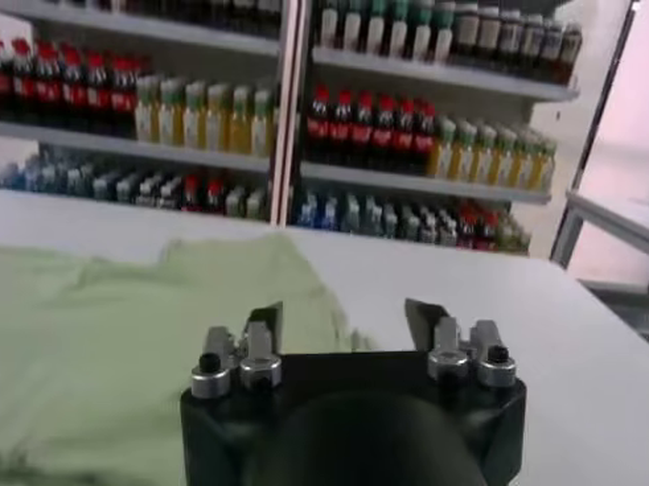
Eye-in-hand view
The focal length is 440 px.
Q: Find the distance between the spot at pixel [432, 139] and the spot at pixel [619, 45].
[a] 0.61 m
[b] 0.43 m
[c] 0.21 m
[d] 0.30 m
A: a
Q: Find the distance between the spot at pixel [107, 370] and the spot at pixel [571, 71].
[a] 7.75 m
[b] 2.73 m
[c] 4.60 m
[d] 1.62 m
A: d
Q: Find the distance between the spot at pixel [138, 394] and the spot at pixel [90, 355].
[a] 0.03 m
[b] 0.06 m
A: b
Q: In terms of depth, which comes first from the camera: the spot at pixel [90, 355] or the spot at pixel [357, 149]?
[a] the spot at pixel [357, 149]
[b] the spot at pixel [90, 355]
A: b
